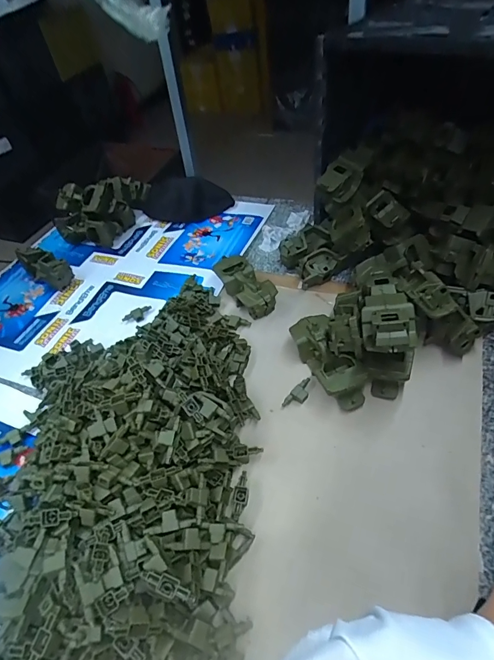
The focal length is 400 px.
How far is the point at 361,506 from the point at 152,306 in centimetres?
55.1

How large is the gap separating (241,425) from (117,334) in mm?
338

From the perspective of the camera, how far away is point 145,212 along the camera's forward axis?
3.503 feet

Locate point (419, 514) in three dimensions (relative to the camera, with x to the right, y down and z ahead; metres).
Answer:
(0.240, 0.255, 0.555)

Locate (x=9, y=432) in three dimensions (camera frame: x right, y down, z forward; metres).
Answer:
(-0.406, 0.174, 0.683)

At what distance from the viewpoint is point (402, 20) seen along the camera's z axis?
0.511 meters

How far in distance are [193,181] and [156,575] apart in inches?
33.58

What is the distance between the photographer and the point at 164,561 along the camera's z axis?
47.3 cm

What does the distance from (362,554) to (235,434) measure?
243mm

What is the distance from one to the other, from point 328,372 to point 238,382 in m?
0.152

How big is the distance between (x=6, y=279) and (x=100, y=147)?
0.681 metres

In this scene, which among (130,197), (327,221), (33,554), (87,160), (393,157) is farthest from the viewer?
(87,160)

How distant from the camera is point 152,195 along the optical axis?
1.052 meters

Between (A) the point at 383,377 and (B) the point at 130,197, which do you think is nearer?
(A) the point at 383,377

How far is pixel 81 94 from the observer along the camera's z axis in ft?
5.363

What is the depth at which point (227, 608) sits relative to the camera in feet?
1.587

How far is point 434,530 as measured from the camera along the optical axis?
0.544 metres

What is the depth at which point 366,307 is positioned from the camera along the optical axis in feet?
1.992

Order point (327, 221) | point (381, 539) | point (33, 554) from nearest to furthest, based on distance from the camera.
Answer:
1. point (33, 554)
2. point (381, 539)
3. point (327, 221)

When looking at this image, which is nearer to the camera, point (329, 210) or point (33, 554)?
point (33, 554)

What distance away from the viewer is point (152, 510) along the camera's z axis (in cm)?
52.4

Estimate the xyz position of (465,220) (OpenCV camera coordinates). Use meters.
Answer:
(0.411, -0.205, 0.755)

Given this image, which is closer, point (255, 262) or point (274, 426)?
point (274, 426)
